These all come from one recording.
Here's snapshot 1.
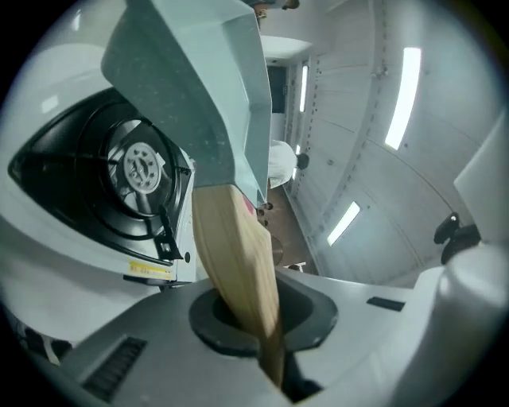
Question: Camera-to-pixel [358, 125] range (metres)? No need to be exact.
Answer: 1.3 m

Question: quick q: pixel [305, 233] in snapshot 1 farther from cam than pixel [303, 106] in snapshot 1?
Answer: yes

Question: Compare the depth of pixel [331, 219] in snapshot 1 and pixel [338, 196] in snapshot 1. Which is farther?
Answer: pixel [331, 219] in snapshot 1

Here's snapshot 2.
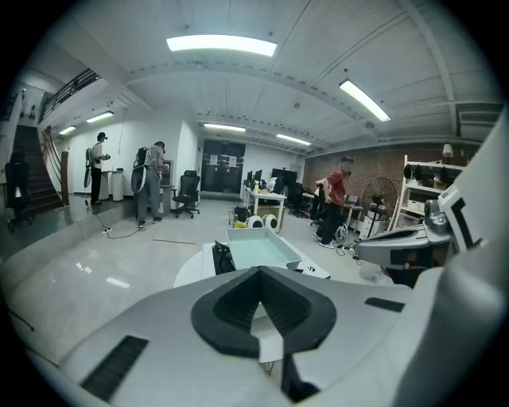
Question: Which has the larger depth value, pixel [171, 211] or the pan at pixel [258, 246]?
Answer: pixel [171, 211]

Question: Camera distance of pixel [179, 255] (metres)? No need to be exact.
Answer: 1.3 m

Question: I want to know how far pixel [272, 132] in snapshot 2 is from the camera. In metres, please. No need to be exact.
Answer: 3.4 m

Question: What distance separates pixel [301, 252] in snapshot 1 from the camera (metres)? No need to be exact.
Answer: 3.2 m

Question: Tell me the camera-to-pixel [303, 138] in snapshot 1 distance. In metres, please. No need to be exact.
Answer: 3.2 m

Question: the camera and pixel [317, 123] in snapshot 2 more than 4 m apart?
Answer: no

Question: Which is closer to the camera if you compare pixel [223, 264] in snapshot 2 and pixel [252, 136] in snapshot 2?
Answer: pixel [223, 264] in snapshot 2

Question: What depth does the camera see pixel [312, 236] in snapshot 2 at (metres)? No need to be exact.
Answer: 2.4 m

